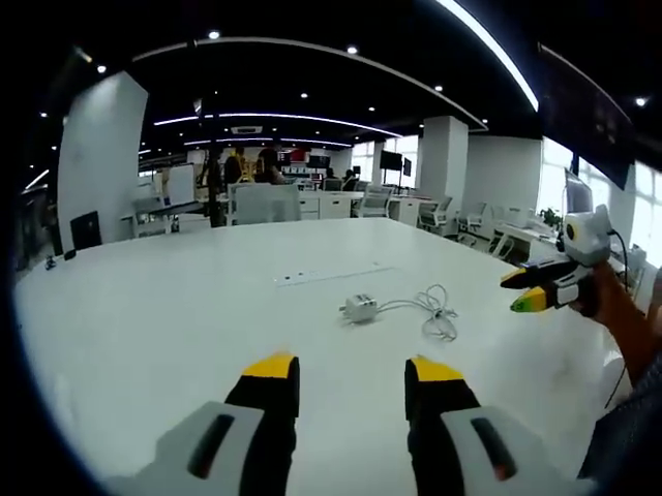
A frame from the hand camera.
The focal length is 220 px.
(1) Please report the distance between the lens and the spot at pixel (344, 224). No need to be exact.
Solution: 39in or so.
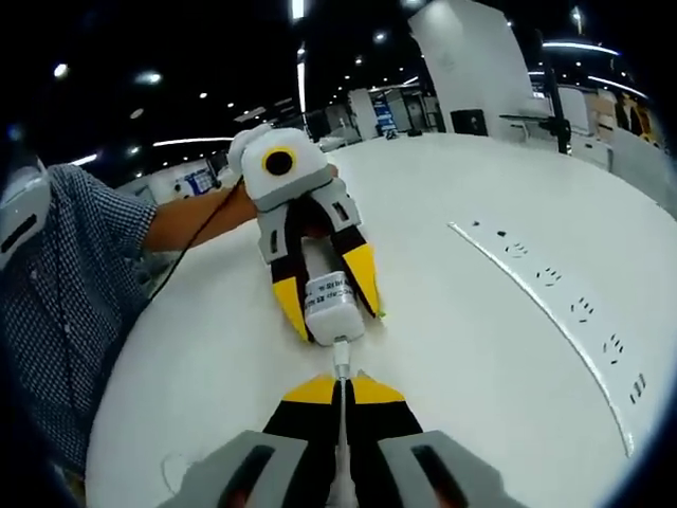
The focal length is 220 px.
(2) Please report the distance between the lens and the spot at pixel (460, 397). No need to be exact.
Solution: 4in or so.
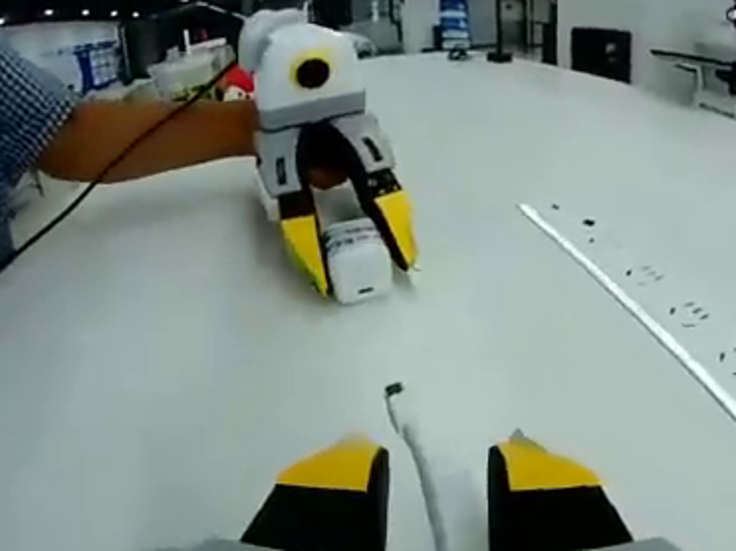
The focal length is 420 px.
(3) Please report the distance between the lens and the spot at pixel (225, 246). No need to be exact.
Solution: 13in or so.
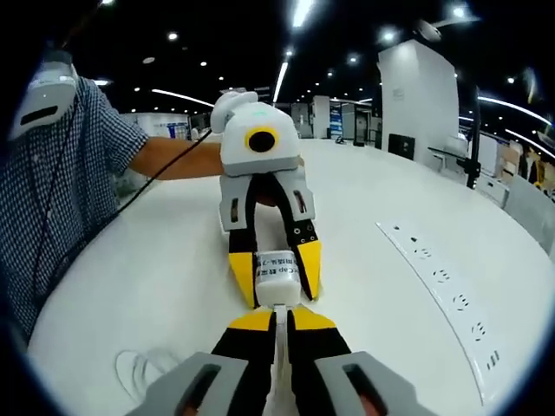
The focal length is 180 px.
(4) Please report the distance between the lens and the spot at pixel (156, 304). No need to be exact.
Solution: 5in or so.
